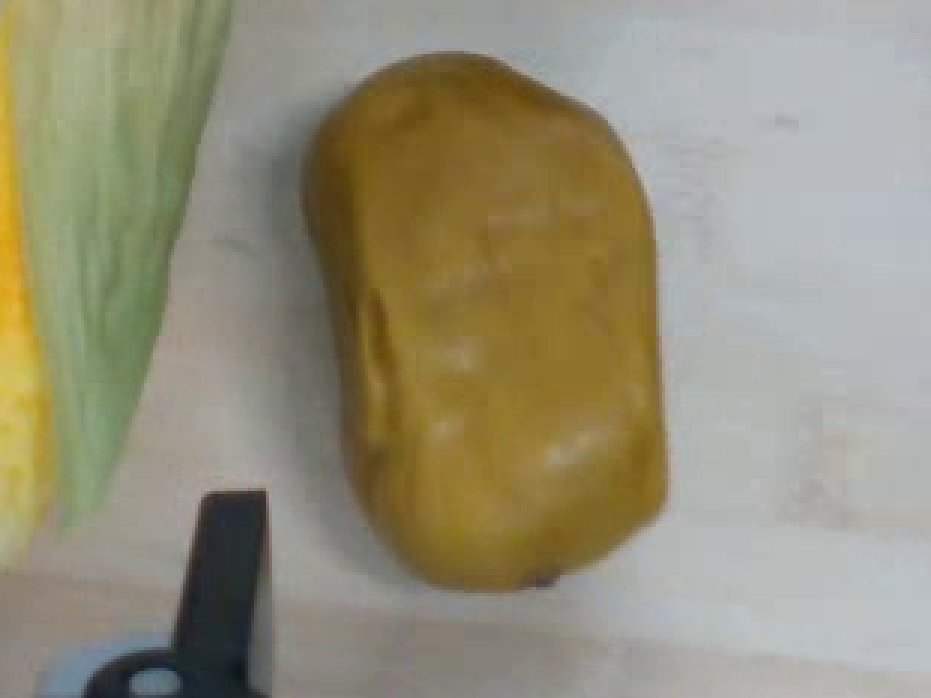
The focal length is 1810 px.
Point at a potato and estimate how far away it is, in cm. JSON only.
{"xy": [495, 316], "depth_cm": 28.4}
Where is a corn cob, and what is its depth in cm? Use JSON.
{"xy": [58, 34], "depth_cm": 29.6}
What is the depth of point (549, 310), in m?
0.285
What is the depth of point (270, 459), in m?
0.326
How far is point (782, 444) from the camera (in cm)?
33.0
